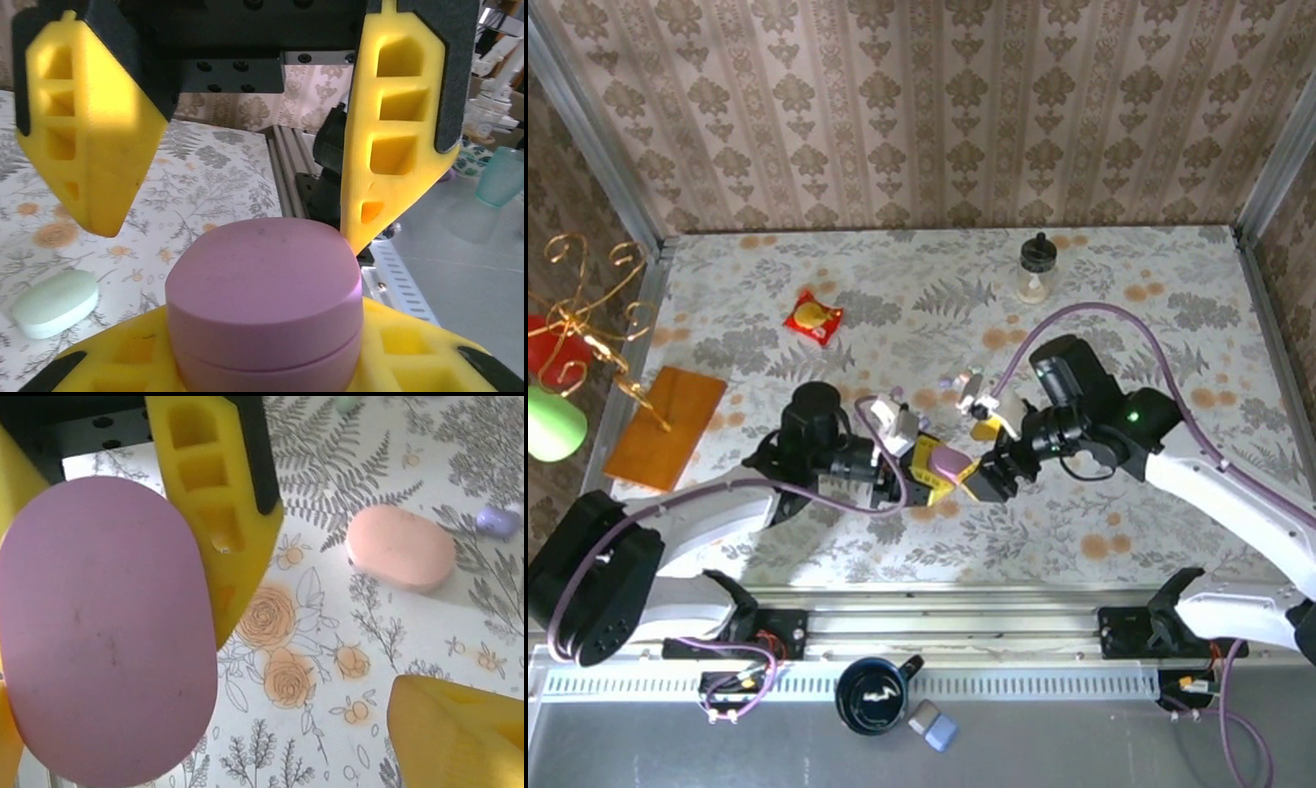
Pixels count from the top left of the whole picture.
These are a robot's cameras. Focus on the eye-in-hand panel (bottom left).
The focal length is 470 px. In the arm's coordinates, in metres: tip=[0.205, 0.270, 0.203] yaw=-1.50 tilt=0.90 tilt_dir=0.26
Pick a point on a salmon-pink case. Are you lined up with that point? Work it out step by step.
Salmon-pink case: pixel (400, 547)
Where the gripper would land if lowered straight down: (208, 701)
Gap right in the picture ≈ 0.072 m
Gap up in the picture ≈ 0.089 m
Picture right, in the arm's axes = (cos(yaw), sin(yaw)) = (cos(-1.50), sin(-1.50)) = (0.071, -0.997)
Picture up, in the arm's axes = (-sin(yaw), cos(yaw)) = (0.997, 0.071)
Move = gap right × picture right + gap up × picture up = 0.072 × (0.071, -0.997) + 0.089 × (0.997, 0.071) = (0.094, -0.065) m
New position = tip + move = (0.205, 0.270) + (0.094, -0.065) = (0.299, 0.205) m
Length of the move = √(0.094² + (-0.065)²) = 0.114 m
Lined up (within 0.02 m)? 0.114 ≥ 0.02, so no
